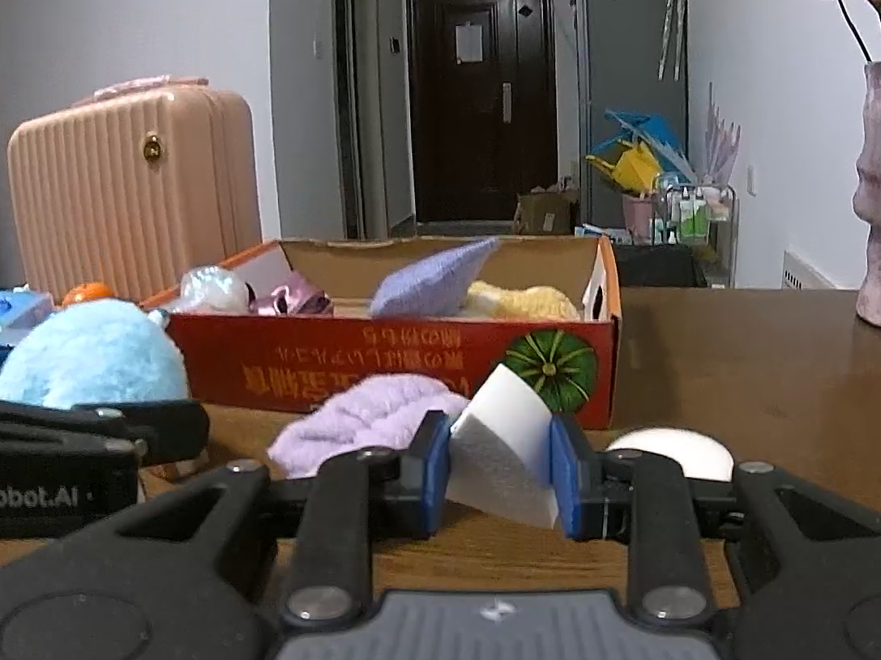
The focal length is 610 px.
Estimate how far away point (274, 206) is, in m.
2.786
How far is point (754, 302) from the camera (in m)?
0.561
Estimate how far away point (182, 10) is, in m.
2.533
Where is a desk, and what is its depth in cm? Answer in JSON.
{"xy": [823, 428], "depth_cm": 32.9}
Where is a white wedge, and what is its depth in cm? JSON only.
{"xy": [503, 440], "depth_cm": 13.1}
